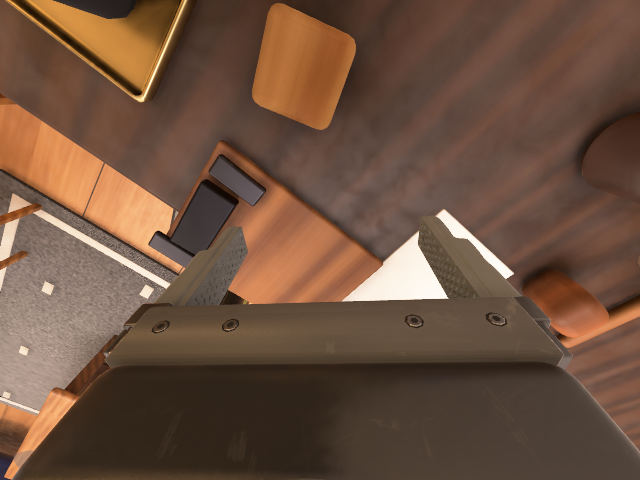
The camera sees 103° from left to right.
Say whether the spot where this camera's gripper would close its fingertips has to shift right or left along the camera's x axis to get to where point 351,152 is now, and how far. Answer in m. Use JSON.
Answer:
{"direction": "right", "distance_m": 0.024}

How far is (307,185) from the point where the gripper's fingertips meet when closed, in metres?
0.119

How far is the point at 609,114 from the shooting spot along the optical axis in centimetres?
22.4

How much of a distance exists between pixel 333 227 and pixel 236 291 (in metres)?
0.155

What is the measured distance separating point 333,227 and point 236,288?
15.2 centimetres

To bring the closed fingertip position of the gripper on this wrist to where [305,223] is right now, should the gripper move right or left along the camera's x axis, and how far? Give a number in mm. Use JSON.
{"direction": "left", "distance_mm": 22}

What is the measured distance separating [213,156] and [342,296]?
21.7 centimetres

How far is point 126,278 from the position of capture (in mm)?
1432

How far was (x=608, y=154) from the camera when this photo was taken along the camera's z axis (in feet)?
0.691

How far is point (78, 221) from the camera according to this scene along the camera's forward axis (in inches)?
49.84

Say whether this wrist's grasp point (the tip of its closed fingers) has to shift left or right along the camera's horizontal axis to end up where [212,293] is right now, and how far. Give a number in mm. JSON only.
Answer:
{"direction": "left", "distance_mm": 58}

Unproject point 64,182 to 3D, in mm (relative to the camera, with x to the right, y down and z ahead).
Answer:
(-1188, -267, 1192)

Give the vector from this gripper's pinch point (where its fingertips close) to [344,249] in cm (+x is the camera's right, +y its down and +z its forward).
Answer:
(2.2, 1.4, 12.9)

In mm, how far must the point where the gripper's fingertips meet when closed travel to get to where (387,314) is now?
97

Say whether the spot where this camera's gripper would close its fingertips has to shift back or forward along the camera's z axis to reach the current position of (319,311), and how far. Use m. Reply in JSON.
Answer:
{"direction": "back", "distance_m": 0.090}

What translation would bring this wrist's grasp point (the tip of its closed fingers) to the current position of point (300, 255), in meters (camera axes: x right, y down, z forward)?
(-0.029, 0.021, 0.136)

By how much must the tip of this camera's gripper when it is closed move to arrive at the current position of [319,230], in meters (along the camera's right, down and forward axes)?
(-0.007, -0.007, 0.119)

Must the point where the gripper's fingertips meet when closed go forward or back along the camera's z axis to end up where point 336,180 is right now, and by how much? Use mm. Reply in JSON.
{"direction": "forward", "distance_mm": 100}

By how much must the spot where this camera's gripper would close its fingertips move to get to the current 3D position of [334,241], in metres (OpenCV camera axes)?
(0.010, 0.005, 0.124)

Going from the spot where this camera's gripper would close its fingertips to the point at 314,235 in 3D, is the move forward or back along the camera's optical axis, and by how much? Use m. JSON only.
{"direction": "forward", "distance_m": 0.122}
